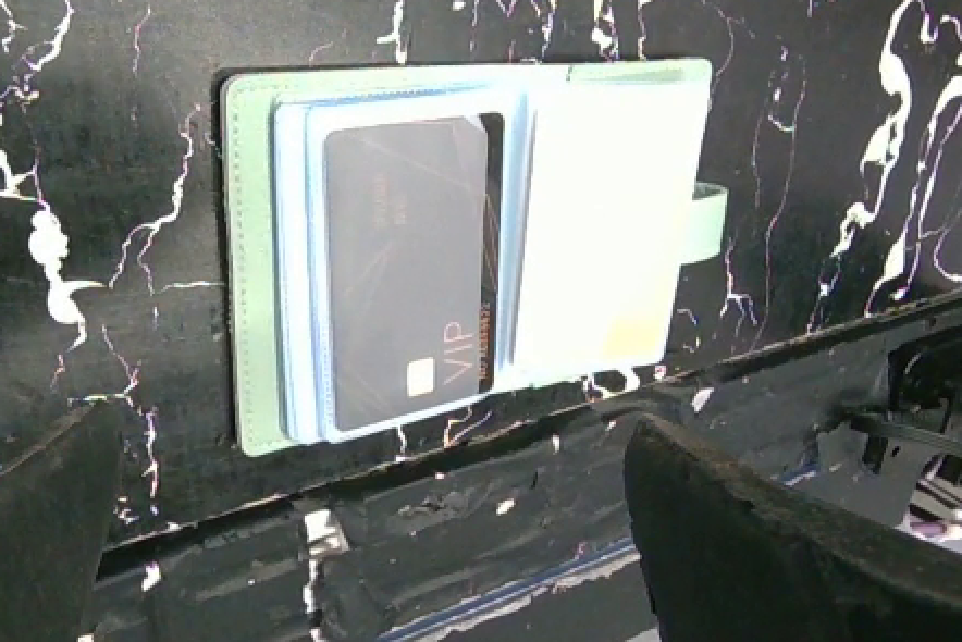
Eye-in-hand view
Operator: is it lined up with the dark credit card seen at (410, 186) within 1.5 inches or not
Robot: yep
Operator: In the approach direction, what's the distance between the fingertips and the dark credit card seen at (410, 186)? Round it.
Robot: 9 centimetres
